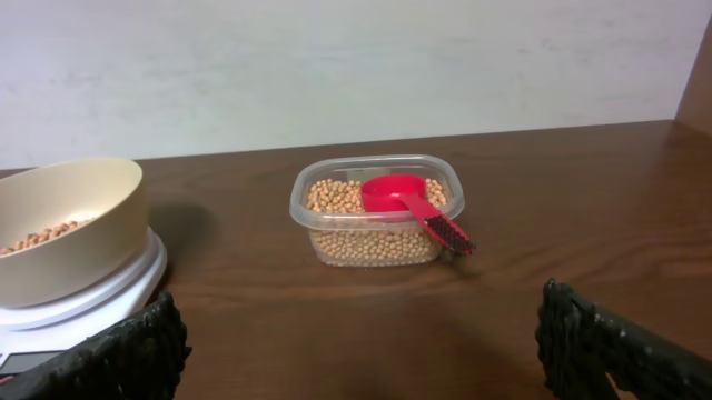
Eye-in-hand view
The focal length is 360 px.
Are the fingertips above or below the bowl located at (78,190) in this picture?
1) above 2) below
2
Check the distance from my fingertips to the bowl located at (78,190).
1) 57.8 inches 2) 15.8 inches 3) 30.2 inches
2
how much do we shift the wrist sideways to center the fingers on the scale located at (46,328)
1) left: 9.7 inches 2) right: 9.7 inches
1
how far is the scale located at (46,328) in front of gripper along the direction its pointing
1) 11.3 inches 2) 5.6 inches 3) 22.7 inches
2
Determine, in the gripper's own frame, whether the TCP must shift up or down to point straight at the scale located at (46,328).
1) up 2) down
2
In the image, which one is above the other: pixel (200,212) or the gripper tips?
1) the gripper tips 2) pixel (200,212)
2
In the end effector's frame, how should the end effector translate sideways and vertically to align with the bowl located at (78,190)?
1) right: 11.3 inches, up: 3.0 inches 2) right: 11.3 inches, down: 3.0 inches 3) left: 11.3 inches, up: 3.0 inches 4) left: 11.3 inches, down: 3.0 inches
4
